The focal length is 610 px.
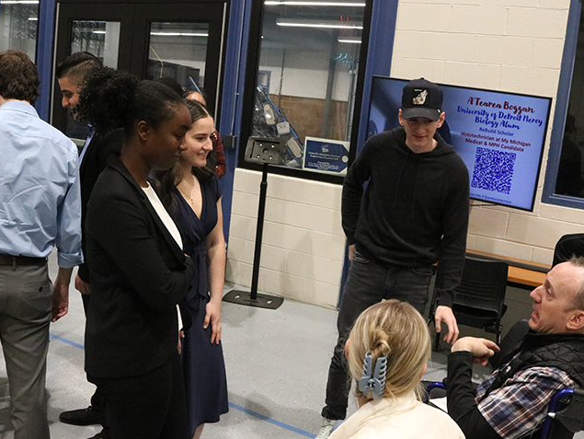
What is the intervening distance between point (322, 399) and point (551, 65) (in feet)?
8.31

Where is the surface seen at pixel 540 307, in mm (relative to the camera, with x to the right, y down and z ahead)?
(729, 259, 1783)

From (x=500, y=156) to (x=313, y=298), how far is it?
1.81 meters

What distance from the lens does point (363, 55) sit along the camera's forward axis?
4.51 metres

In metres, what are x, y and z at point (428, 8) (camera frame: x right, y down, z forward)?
(0.95, -1.47, 4.25)

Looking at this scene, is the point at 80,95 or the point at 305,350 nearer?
the point at 80,95

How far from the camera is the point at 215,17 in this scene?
5.11 metres

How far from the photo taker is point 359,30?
4.60 meters

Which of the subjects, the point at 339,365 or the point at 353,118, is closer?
the point at 339,365

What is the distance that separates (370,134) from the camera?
4.34 m

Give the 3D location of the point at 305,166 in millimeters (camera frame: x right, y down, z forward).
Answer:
(109, -418, 4784)

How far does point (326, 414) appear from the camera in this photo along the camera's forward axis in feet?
8.70

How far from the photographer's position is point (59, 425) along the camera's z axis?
2.72 m

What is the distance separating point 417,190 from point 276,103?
8.89 ft

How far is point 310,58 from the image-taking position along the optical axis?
15.9 feet

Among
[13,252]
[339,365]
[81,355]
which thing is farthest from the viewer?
[81,355]

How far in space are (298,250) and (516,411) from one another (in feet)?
10.7

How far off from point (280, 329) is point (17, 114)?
2574 millimetres

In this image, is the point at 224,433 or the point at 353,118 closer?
the point at 224,433

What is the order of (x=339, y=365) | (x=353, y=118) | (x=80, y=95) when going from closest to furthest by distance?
(x=80, y=95), (x=339, y=365), (x=353, y=118)

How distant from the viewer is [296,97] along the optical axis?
4913 millimetres

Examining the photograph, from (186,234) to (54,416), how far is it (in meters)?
1.27

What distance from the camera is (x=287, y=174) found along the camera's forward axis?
4889mm
